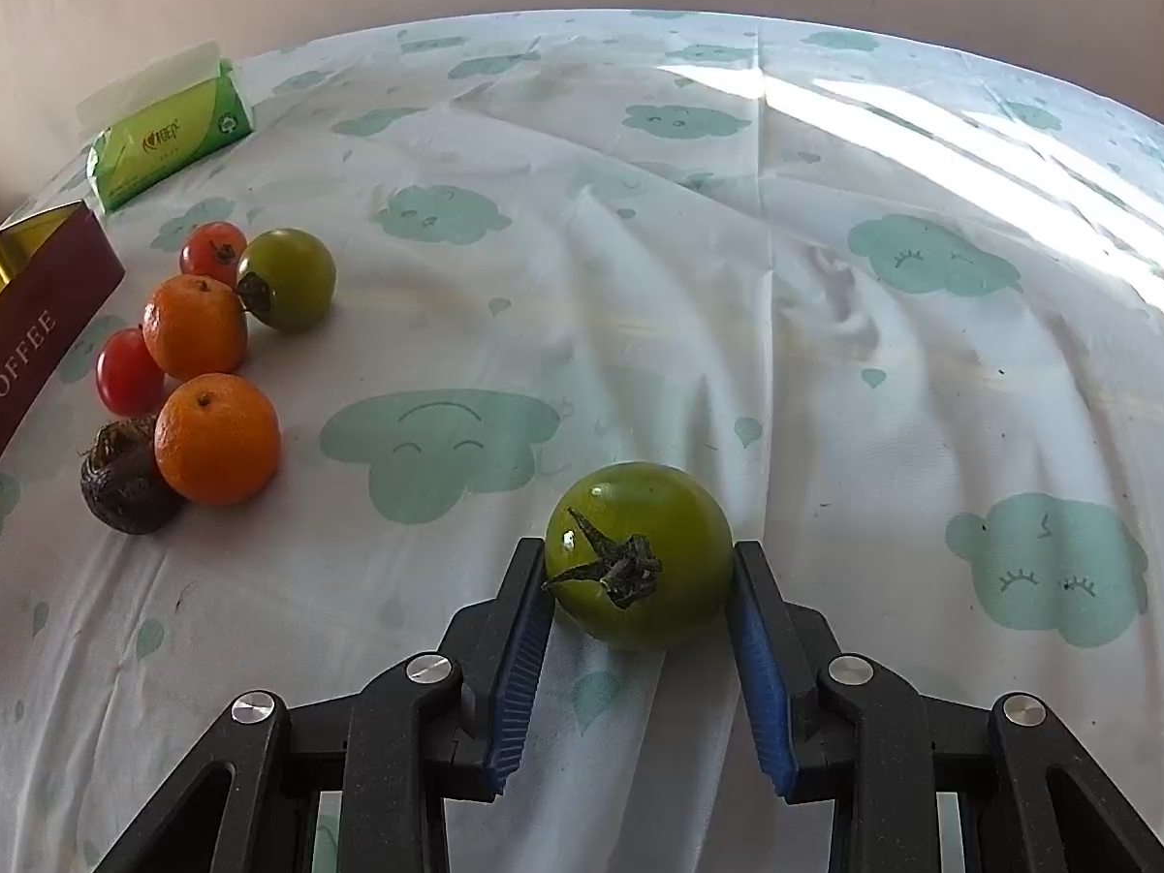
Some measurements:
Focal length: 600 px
Suppose the lens is sharp at the distance of the green tissue pack. Is the green tomato at pixel [636, 556] blurry from being in front of the focus or behind the focus?
Answer: in front of the focus
To set a cup at the far right of the pair in the image, next to which object should it go, the orange at pixel [216, 433] or the green tomato at pixel [636, 556]?
Answer: the green tomato
If I add a logo on one half, which half makes it overlap the green tissue pack, right or left?
Answer: left
Was the camera aimed too far left to have the green tissue pack centred?
Answer: no
Which side of the orange at pixel [216, 433], right or left from the camera's view, is nearer to the green tomato at pixel [636, 556] for a hand to reach in?
Answer: right
Does `assert z(the orange at pixel [216, 433]) <= z(the green tissue pack)` pass, with z the distance along the camera's optical axis?
Answer: yes
